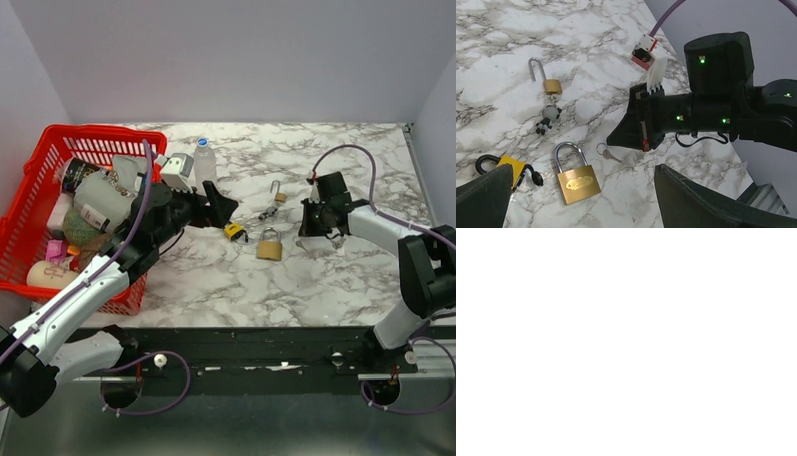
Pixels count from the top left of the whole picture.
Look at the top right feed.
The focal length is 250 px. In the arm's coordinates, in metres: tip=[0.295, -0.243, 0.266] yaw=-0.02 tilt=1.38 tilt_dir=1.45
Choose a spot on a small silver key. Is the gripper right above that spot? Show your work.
Small silver key: pixel (610, 155)
Spot straight below the gripper: (501, 226)
Error right in the image ≈ 0.178 m
Error up in the image ≈ 0.141 m
Image right, in the arm's axes = (cos(yaw), sin(yaw)) = (cos(-0.02), sin(-0.02)) = (1.000, -0.020)
Image up, in the arm's axes = (-sin(yaw), cos(yaw)) = (0.020, 1.000)
Move = error right * image right + error up * image up = 0.178 * (1.000, -0.020) + 0.141 * (0.020, 1.000) = (0.181, 0.137) m
Target = tip + move = (0.295, -0.243) + (0.181, 0.137) = (0.476, -0.106) m
Distance to move = sqrt(0.181^2 + 0.137^2) = 0.227 m
Lined up (within 0.02 m)? 0.227 >= 0.02, so no
